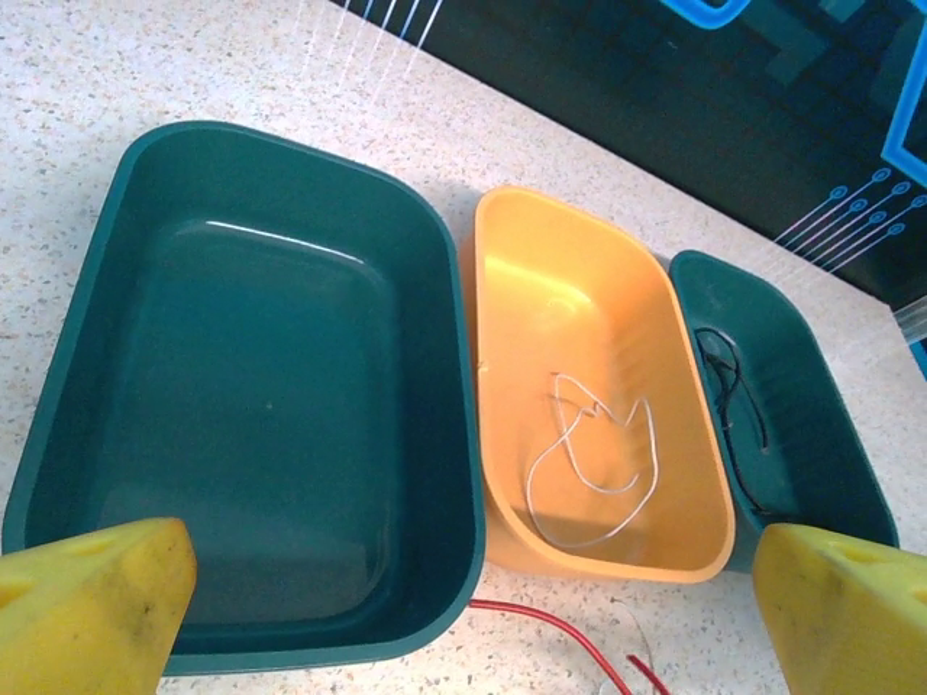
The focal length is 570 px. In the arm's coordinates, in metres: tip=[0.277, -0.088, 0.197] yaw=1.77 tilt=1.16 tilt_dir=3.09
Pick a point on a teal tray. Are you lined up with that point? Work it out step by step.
Teal tray: at (258, 382)
Where the gripper would land if lowered vertically: (285, 645)
Gap right in the image: about -0.023 m
Gap up in the image: about 0.125 m
Image right, in the arm's axes = (cos(yaw), sin(yaw)) = (cos(1.77), sin(1.77)) = (-0.198, 0.980)
Image up, in the arm's axes = (-sin(yaw), cos(yaw)) = (-0.980, -0.198)
Move = gap right * image right + gap up * image up = -0.023 * (-0.198, 0.980) + 0.125 * (-0.980, -0.198) = (-0.118, -0.047) m
Goal = tip + move = (0.277, -0.088) + (-0.118, -0.047) = (0.159, -0.135) m
Distance to move = sqrt((-0.118)^2 + (-0.047)^2) = 0.127 m
Lined up (within 0.02 m)? 0.127 >= 0.02, so no
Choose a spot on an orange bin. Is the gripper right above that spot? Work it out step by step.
Orange bin: at (574, 296)
Where the gripper would land if lowered vertically: (285, 645)
Gap right in the image: about 0.187 m
Gap up in the image: about 0.266 m
Image right, in the arm's axes = (cos(yaw), sin(yaw)) = (cos(1.77), sin(1.77)) = (-0.198, 0.980)
Image up, in the arm's axes = (-sin(yaw), cos(yaw)) = (-0.980, -0.198)
Move = gap right * image right + gap up * image up = 0.187 * (-0.198, 0.980) + 0.266 * (-0.980, -0.198) = (-0.298, 0.131) m
Goal = tip + move = (0.277, -0.088) + (-0.298, 0.131) = (-0.021, 0.043) m
Distance to move = sqrt((-0.298)^2 + 0.131^2) = 0.326 m
Lined up (within 0.02 m)? 0.326 >= 0.02, so no
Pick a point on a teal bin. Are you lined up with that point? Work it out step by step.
Teal bin: at (797, 464)
Where the gripper would land if lowered vertically: (285, 645)
Gap right in the image: about 0.389 m
Gap up in the image: about 0.164 m
Image right, in the arm's axes = (cos(yaw), sin(yaw)) = (cos(1.77), sin(1.77)) = (-0.198, 0.980)
Image up, in the arm's axes = (-sin(yaw), cos(yaw)) = (-0.980, -0.198)
Move = gap right * image right + gap up * image up = 0.389 * (-0.198, 0.980) + 0.164 * (-0.980, -0.198) = (-0.238, 0.349) m
Goal = tip + move = (0.277, -0.088) + (-0.238, 0.349) = (0.039, 0.261) m
Distance to move = sqrt((-0.238)^2 + 0.349^2) = 0.422 m
Lined up (within 0.02 m)? 0.422 >= 0.02, so no
